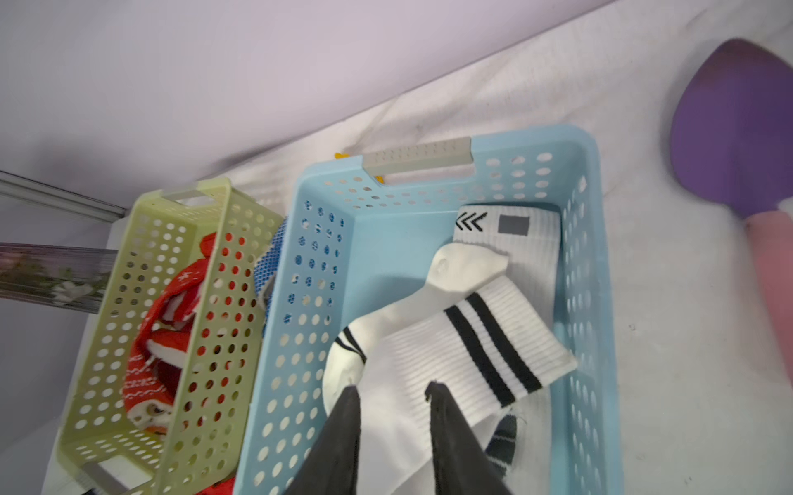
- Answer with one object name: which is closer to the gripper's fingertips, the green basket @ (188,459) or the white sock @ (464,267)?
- The white sock
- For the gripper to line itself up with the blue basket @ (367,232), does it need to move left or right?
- Left
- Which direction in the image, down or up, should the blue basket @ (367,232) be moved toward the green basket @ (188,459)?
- Down
